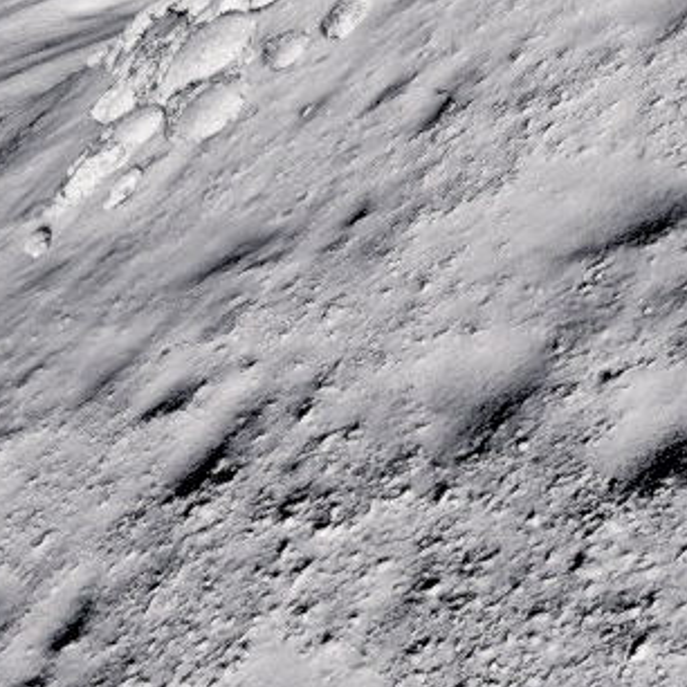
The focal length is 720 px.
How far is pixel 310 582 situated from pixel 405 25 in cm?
722

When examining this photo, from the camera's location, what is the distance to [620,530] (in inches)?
130

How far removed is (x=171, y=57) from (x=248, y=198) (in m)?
4.97

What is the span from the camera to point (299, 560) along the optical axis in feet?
13.7

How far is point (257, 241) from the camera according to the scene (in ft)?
24.7

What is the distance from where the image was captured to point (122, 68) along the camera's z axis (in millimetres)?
14561

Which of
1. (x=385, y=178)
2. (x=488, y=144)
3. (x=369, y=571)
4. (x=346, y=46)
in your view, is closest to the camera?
(x=369, y=571)

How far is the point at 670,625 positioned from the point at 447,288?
3027 millimetres

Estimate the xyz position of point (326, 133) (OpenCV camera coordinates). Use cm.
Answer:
(-14, -223, 843)

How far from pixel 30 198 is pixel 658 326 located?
11868mm

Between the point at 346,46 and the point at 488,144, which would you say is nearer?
the point at 488,144

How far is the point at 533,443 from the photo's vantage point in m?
3.94

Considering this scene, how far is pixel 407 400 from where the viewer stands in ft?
15.4

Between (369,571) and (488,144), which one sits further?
(488,144)

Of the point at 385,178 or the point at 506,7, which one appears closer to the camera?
the point at 385,178

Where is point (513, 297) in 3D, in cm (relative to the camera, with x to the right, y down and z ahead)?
(117, -29, 492)

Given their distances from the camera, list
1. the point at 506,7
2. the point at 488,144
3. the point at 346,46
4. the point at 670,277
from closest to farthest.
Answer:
the point at 670,277, the point at 488,144, the point at 506,7, the point at 346,46

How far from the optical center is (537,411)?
409cm

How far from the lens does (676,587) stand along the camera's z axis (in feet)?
9.69

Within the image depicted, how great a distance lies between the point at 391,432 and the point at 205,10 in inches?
417

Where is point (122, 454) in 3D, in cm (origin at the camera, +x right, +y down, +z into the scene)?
(-177, 93, 590)

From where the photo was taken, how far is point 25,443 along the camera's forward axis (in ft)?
22.4

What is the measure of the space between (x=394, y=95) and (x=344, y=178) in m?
1.25
